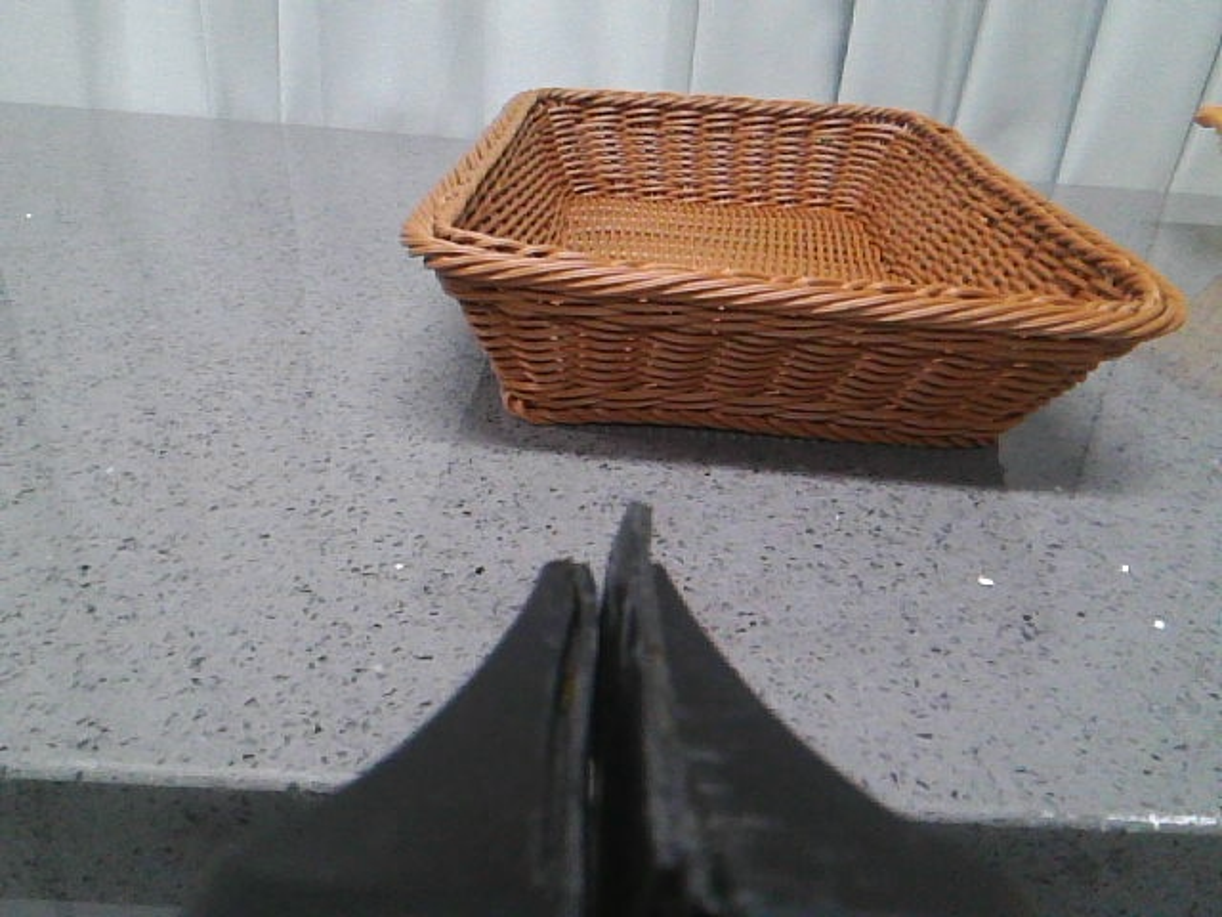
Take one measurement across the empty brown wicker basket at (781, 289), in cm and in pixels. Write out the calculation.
True span ≈ 23.5 cm
Edges: (406, 246), (1178, 290)
Apparent span = √((1178 - 406)² + (290 - 246)²) = 773 px
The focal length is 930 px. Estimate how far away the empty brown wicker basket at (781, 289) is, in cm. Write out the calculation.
Depth = focal length × true span / apparent span = 930 × 23.5 / 773 = 28.3 cm
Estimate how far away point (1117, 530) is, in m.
0.288
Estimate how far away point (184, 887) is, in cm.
18.5
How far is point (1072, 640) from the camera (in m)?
0.239
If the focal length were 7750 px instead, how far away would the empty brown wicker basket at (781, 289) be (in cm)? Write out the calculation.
Depth = focal length × true span / apparent span = 7750 × 23.5 / 773 = 235.6 cm
